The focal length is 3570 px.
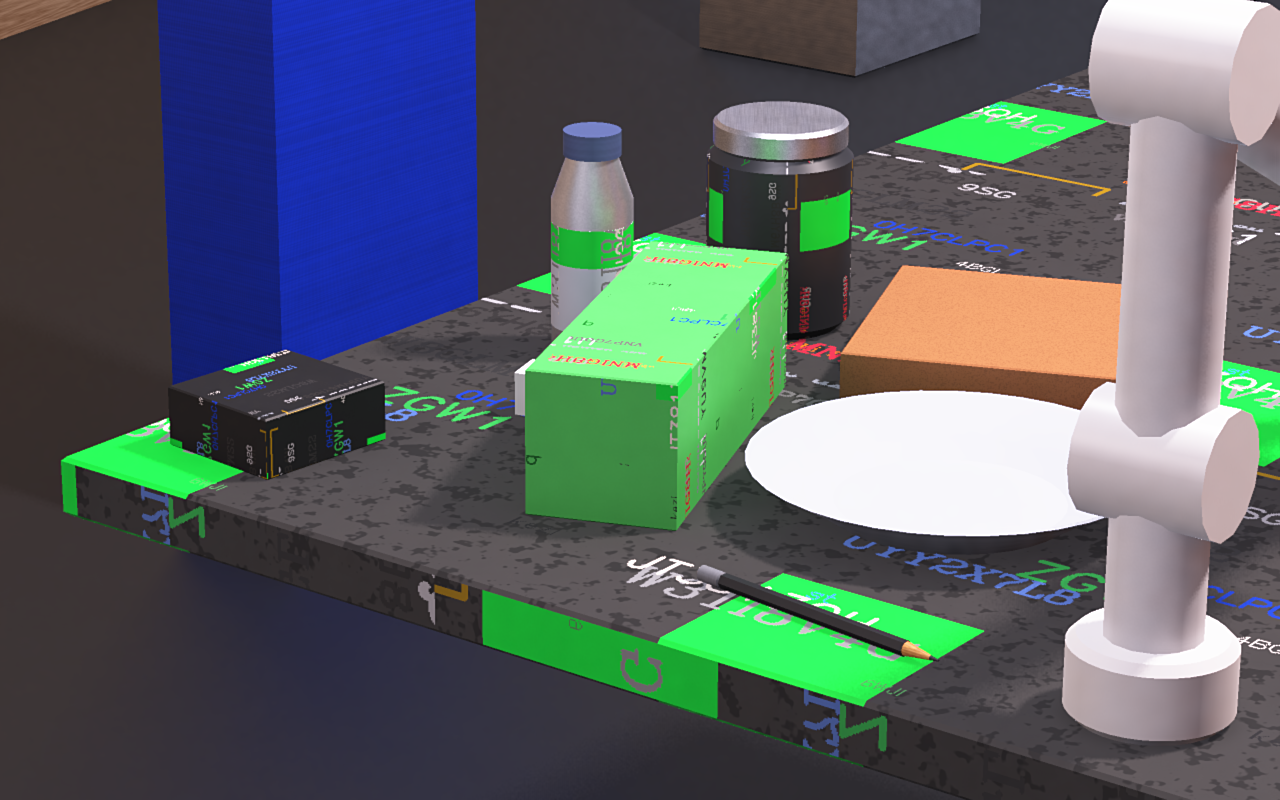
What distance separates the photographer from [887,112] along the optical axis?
4.82 metres

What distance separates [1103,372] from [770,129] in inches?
9.13

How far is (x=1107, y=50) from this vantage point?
1.34 metres

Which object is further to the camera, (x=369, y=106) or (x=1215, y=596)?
(x=369, y=106)

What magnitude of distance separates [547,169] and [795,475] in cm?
290.3

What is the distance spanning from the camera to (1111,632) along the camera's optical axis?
142.2 cm

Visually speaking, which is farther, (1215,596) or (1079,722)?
(1215,596)

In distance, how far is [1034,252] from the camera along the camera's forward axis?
2.04 m

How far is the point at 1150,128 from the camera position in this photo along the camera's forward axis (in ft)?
4.43

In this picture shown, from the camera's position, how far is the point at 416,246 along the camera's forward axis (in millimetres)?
3299

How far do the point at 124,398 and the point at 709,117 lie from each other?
1301mm

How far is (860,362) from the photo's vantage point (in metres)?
1.77

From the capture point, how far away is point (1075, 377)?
5.726 feet

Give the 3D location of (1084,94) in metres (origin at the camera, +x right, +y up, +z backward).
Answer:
(0.296, 0.204, -2.376)

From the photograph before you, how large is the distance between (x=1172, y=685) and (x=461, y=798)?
58.28 inches

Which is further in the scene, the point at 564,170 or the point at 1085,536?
the point at 564,170

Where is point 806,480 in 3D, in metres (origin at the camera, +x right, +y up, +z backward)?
(0.078, -0.038, -1.665)
